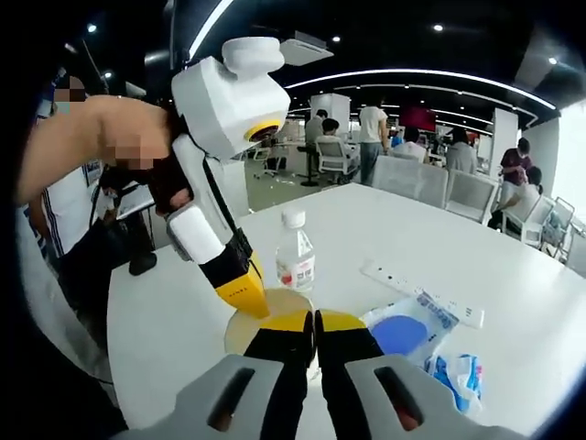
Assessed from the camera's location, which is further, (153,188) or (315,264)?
(315,264)

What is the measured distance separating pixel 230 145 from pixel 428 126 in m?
3.092

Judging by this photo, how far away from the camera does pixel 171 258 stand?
436 millimetres

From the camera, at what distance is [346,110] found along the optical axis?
4914 millimetres

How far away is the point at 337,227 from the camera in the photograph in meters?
0.601

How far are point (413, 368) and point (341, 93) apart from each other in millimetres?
6533

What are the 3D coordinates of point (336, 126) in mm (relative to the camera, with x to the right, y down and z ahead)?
(421, -1474, 2633)

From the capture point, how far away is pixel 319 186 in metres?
3.795

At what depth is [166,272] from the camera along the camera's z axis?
38.5cm

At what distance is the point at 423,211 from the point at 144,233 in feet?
7.250

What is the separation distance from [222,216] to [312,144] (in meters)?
3.402

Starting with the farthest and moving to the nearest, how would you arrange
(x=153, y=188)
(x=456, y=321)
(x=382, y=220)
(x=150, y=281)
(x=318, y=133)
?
(x=318, y=133)
(x=382, y=220)
(x=150, y=281)
(x=456, y=321)
(x=153, y=188)

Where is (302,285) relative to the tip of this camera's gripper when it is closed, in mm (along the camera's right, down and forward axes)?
(-20, 38, 159)

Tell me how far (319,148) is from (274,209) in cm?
237.3

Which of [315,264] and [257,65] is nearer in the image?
[257,65]

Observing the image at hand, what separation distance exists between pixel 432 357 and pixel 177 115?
0.392 meters

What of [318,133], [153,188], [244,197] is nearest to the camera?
[153,188]

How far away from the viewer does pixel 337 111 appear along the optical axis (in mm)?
4799

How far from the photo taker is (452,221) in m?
0.650

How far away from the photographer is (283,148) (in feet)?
15.536

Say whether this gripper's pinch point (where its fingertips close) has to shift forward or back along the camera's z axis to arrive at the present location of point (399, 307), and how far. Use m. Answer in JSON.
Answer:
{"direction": "forward", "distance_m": 0.169}

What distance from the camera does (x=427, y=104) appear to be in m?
4.119

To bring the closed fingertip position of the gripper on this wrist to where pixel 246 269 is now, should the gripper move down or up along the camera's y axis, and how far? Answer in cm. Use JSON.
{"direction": "up", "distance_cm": 2.8}

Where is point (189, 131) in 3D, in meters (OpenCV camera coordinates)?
(-0.066, -0.052, 0.084)

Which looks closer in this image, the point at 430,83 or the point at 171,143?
the point at 171,143

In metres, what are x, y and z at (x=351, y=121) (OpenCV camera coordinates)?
(1.307, -3.147, 5.260)

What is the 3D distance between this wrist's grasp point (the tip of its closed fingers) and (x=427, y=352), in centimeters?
23.8
